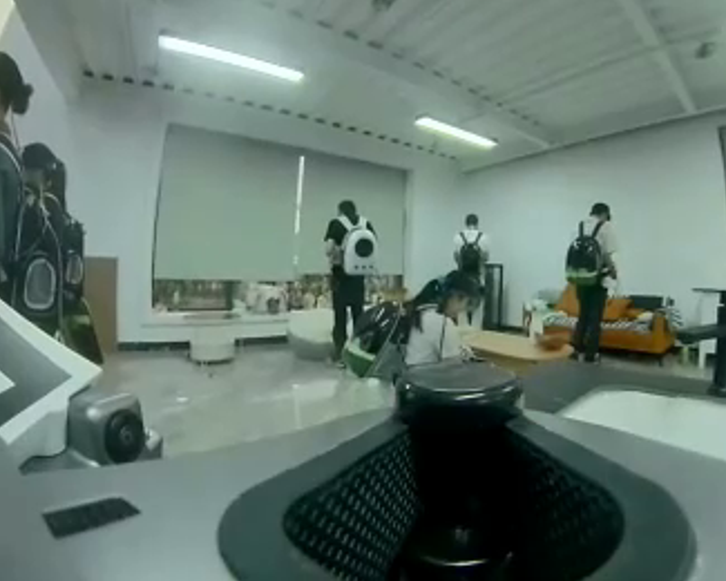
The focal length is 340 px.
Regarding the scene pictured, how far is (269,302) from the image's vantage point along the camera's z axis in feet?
14.400

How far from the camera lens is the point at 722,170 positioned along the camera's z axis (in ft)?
6.834

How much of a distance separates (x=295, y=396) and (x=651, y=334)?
3244 mm

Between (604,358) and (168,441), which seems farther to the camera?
(604,358)

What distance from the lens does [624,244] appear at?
3.148 m

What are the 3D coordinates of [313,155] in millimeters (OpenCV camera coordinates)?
(-739, -1850, 4568)

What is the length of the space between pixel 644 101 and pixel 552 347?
309.9cm

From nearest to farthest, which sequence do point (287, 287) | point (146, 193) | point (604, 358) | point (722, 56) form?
point (722, 56), point (604, 358), point (146, 193), point (287, 287)

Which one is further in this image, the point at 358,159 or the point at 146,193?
the point at 358,159

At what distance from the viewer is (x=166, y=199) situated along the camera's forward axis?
3852 mm

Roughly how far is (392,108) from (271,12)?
1.965 meters

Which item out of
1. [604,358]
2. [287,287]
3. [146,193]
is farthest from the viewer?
[287,287]

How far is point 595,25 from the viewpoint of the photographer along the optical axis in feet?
5.486

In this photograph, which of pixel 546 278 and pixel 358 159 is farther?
pixel 358 159

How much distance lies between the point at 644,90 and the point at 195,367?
5.348m

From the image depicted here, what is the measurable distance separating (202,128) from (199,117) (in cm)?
14.1

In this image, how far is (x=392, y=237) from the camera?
523.3 centimetres

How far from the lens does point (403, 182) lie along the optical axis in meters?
5.203

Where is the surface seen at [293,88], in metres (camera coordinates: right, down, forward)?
(-0.869, -2.202, 3.454)

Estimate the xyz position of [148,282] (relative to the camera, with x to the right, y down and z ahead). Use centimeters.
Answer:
(-249.8, -4.1, 383.7)

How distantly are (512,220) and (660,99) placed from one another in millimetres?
2569

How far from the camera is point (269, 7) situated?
210.7 cm

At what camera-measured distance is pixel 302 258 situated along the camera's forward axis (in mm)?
4683
